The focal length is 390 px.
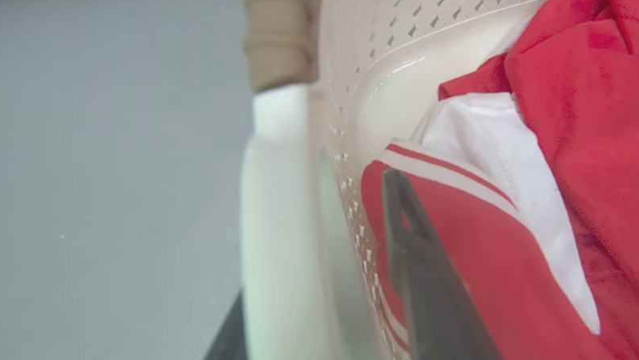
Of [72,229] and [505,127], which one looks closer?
[505,127]

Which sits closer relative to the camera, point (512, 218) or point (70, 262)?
point (512, 218)

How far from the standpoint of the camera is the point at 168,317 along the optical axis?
334 millimetres

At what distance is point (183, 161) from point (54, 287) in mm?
142

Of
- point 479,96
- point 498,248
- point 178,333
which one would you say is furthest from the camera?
point 178,333

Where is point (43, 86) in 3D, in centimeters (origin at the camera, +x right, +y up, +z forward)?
(-23.3, 8.0, 35.1)

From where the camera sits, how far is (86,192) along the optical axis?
1.129 feet

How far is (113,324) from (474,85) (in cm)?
32.6

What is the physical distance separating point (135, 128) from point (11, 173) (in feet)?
0.35

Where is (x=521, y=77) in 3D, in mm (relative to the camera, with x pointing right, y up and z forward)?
(100, 51, 180)

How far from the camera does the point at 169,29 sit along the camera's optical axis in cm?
35.3

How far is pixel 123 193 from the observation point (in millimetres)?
343

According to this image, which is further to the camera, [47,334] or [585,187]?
[47,334]

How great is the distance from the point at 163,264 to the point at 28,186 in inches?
5.10

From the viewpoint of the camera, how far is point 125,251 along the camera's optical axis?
1.115 ft

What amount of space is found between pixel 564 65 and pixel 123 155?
13.03 inches

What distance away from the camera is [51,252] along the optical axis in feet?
1.12

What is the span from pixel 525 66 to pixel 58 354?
0.39 meters

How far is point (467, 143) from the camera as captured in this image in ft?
0.60

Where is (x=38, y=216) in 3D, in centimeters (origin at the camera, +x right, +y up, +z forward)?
(-22.8, -3.0, 34.4)

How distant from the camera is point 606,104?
16.8 centimetres

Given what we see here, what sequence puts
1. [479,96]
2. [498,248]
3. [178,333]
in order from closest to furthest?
[498,248] < [479,96] < [178,333]

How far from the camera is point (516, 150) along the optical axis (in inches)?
6.96
